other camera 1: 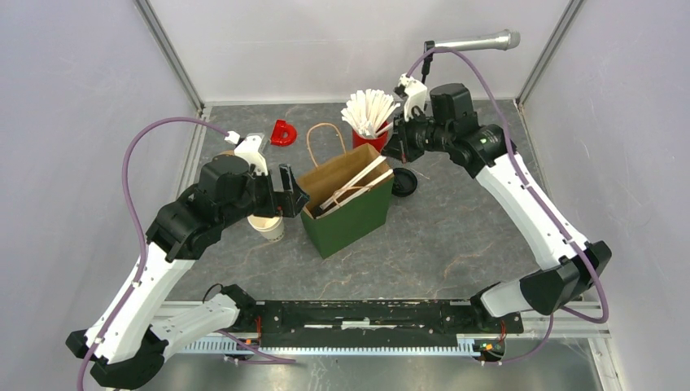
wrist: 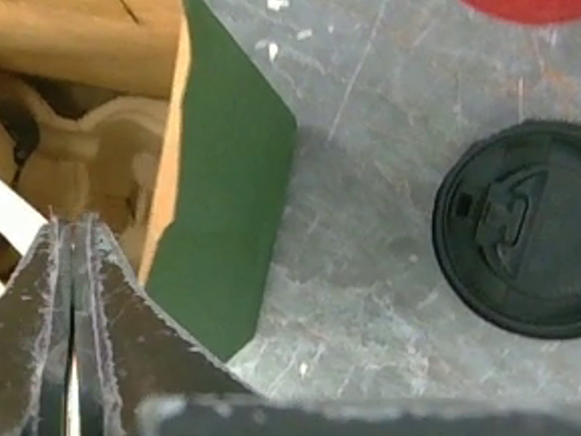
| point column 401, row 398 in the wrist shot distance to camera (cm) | 43.7 |
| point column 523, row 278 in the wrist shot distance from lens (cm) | 41.5 |
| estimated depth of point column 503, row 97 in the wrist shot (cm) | 43.9 |
